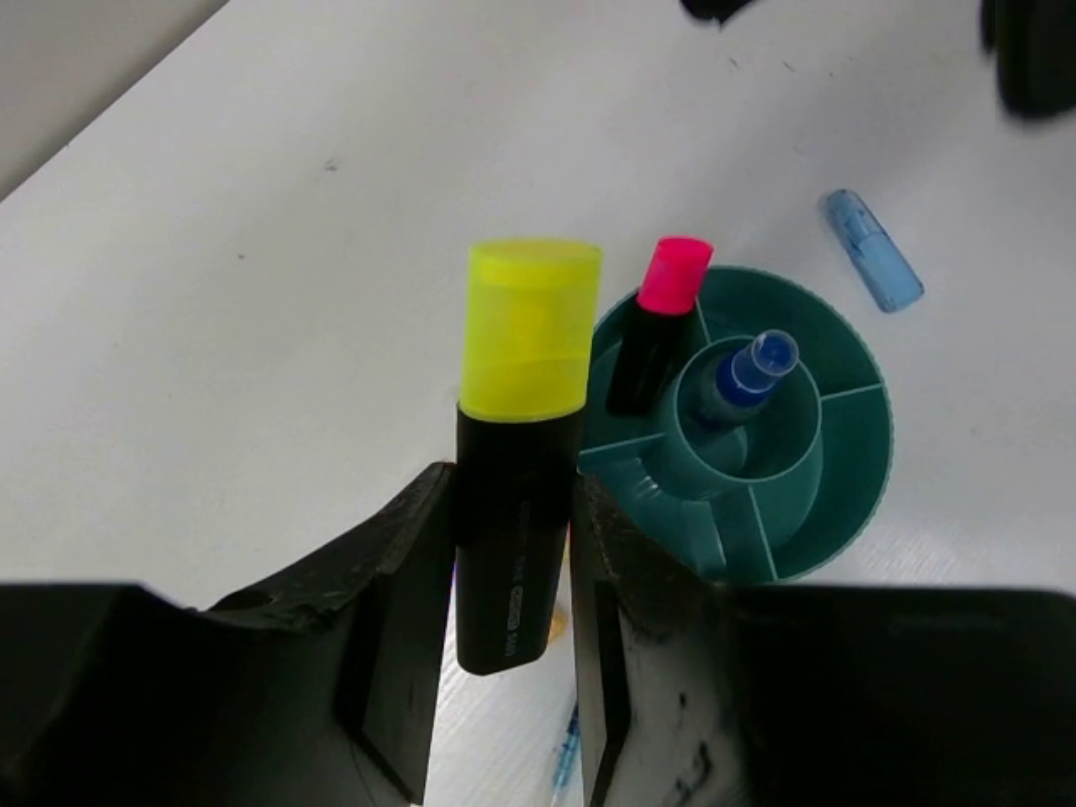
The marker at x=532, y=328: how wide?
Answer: 2.4 cm
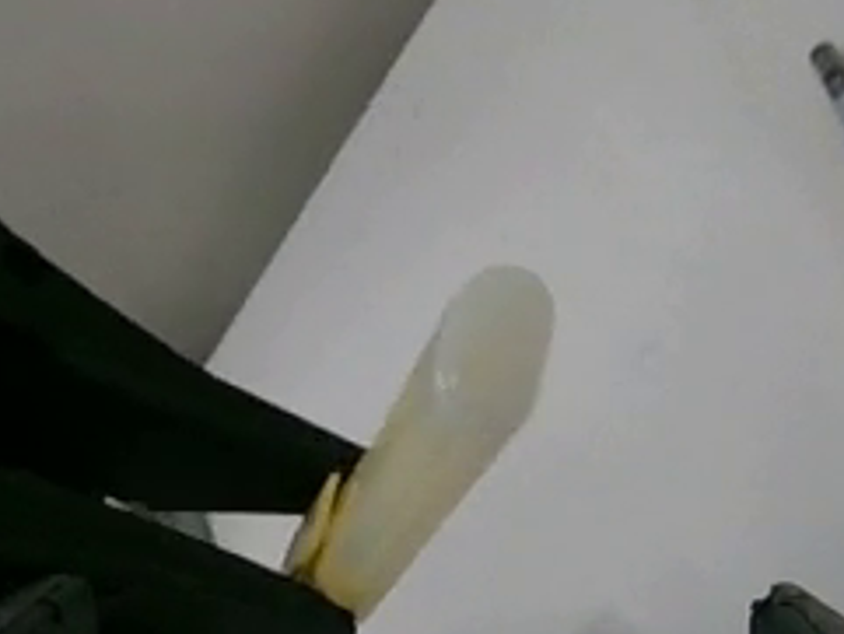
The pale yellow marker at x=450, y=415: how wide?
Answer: 1.6 cm
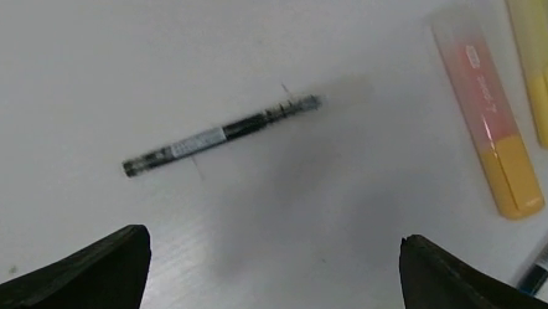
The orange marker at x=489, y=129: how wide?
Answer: 2.4 cm
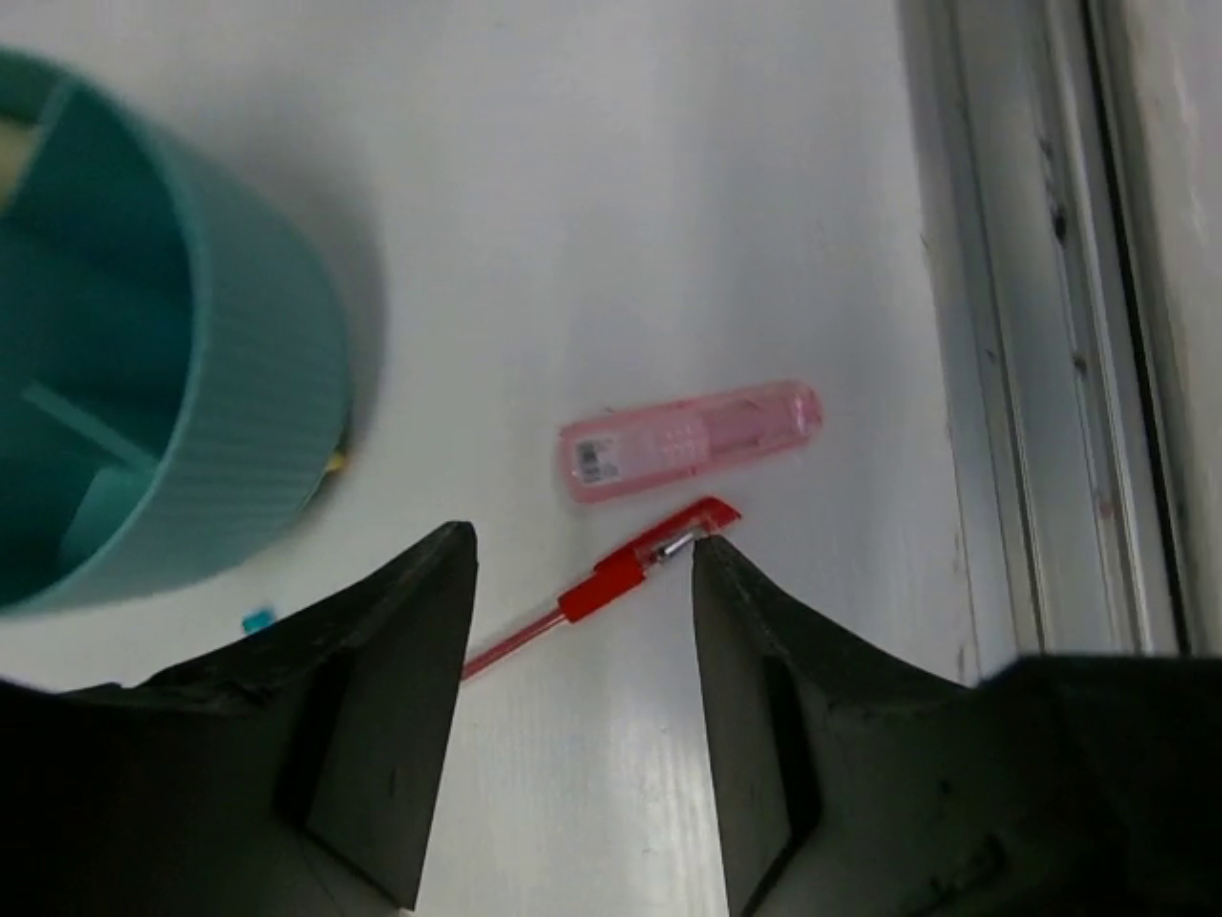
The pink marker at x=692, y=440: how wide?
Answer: 2.5 cm
